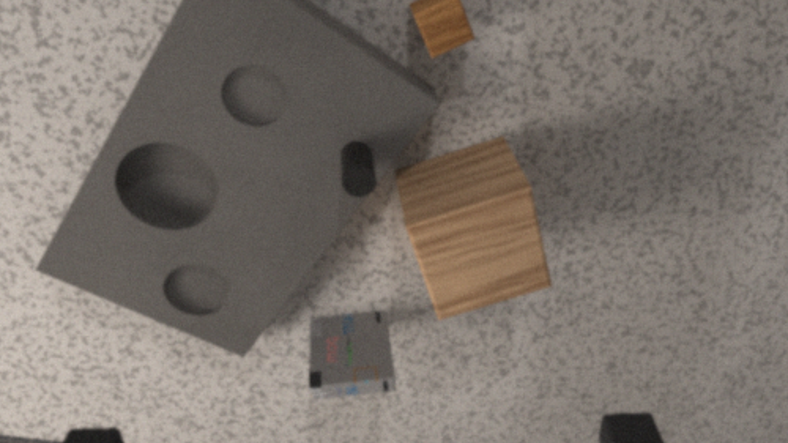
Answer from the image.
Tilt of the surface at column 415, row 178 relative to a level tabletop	90°
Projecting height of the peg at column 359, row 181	24mm
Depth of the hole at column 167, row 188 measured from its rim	12mm
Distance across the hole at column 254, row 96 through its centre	26mm
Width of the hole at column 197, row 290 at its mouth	31mm
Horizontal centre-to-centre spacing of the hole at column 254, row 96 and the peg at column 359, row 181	49mm
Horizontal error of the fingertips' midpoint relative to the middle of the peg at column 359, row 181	32mm
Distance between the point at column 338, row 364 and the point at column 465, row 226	103mm
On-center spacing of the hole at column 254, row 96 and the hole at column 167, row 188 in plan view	57mm
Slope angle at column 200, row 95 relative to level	0°
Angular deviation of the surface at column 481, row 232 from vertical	90°
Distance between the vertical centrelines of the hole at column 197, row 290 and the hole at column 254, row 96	102mm
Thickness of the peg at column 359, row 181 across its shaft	14mm
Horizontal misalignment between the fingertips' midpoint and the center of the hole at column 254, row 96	34mm
